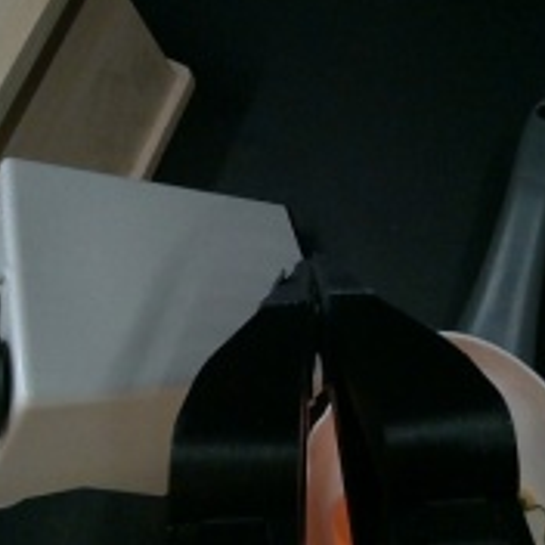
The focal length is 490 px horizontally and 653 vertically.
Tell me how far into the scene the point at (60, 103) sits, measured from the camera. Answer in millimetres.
Around 258 millimetres.
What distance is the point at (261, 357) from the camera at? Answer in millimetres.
Approximately 92 millimetres.
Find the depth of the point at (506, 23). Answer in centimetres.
It's roughly 27.7 centimetres from the lens.
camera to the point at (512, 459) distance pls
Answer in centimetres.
It's roughly 7.1 centimetres from the lens.
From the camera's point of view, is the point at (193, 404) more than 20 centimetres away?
No
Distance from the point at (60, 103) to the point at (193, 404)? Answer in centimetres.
Roughly 22.0 centimetres in a straight line.
